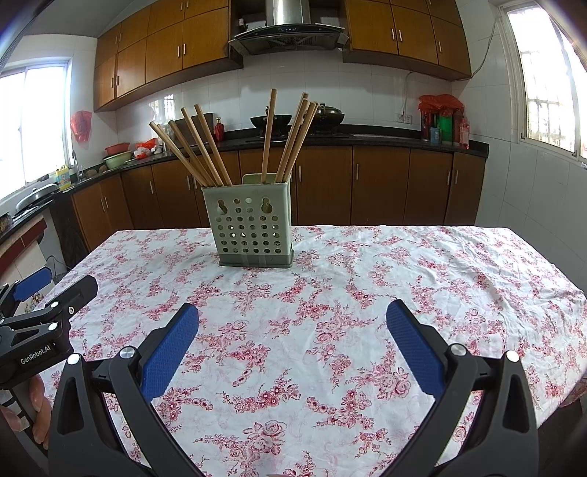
Q1. Distance from camera: which is greater, the point at [436, 277] or the point at [461, 149]?
A1. The point at [461, 149].

Q2. Can you tell how far the point at [287, 169] is from the camera?
A2. 28.9 centimetres.

Q3. Please report the distance between the lens and the point at [121, 146].
A3. 168.1 centimetres.

Q4. How long would a straight line from the point at [461, 149] to the point at [295, 338] be?
A4. 179.0 centimetres.

Q5. depth from camera for the point at [200, 178]
A5. 29.9 centimetres.

Q6. Can you tell how far the point at [127, 134] is from the camera?
A6. 184.5 centimetres.

